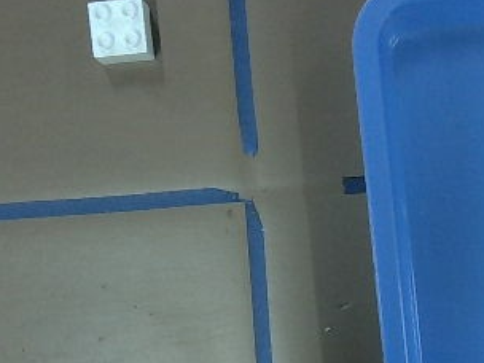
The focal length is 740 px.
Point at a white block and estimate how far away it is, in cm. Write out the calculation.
Position in the image: (120, 21)
Opposite edges: (91, 34), (150, 27)
Size in pixels = √((150 − 91)² + (34 − 27)²) = 59 px
Actual size ≈ 3.4 cm
Distance from the camera = focal length × actual size ÷ size in pixels = 740 × 3.4 ÷ 59 = 42.6 cm
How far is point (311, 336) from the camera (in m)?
0.459
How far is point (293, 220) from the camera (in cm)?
45.4
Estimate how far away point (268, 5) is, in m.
0.446
